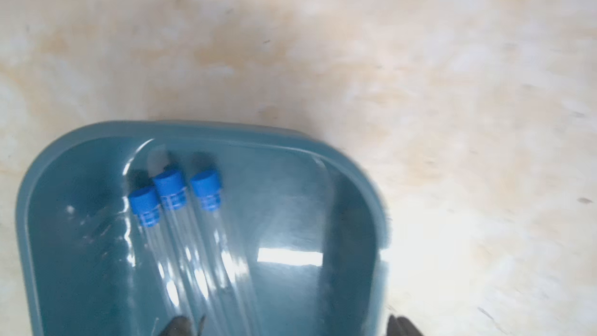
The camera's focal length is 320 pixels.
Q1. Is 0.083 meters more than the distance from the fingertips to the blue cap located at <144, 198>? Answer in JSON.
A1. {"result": false}

